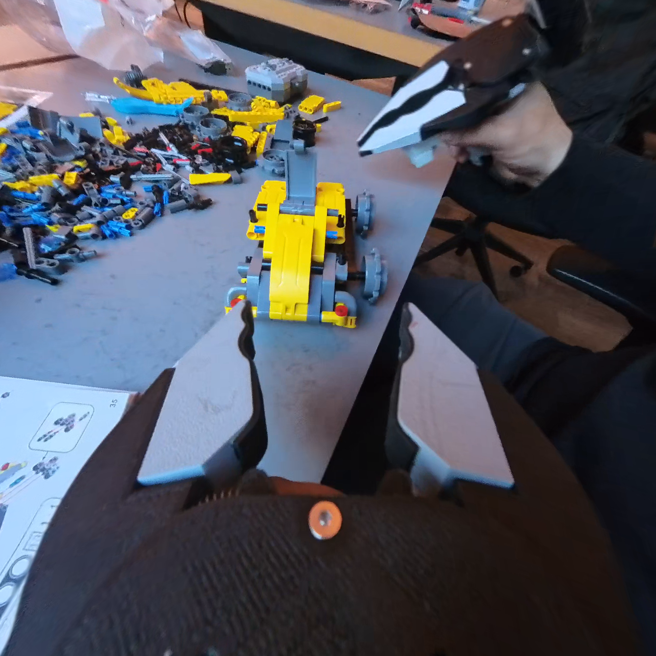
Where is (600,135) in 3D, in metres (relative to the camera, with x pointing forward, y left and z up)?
(0.678, -0.670, 0.474)

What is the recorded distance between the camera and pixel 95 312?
17.9cm

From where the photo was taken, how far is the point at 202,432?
0.069 m

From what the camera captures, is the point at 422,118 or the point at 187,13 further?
the point at 187,13

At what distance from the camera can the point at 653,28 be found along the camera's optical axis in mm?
622

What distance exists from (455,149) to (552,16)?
108 mm

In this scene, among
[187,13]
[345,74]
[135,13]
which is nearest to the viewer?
[135,13]

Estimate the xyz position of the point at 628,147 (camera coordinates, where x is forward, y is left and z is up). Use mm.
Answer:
(765, -835, 503)

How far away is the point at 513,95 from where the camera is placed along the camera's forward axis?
0.235m

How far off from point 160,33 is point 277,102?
8.54 inches

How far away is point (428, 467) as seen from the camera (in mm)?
65

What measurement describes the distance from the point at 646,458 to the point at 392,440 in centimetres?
18.4

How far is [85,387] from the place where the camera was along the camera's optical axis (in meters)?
0.151

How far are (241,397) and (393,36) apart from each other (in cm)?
64.1

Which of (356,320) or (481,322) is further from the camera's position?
(481,322)

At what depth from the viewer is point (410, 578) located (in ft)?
0.141

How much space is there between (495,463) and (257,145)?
0.392m

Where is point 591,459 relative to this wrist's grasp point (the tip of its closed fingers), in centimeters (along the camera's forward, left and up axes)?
(2.0, -16.5, -9.7)

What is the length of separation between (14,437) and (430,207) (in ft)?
1.217

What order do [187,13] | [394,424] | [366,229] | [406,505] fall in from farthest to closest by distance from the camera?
[187,13] → [366,229] → [394,424] → [406,505]

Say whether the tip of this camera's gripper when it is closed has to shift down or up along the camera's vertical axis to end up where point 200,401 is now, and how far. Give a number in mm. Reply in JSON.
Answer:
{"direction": "down", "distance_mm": 36}

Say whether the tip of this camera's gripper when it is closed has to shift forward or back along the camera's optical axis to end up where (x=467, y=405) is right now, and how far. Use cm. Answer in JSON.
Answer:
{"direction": "back", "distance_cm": 7.6}

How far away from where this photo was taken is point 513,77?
230mm

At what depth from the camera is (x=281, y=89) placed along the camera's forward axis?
39.4 cm

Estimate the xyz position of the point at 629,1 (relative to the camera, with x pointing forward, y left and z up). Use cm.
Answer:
(63.8, -69.9, 75.6)

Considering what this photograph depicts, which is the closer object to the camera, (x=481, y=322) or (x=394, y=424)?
(x=394, y=424)

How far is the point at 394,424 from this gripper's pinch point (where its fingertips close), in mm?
91
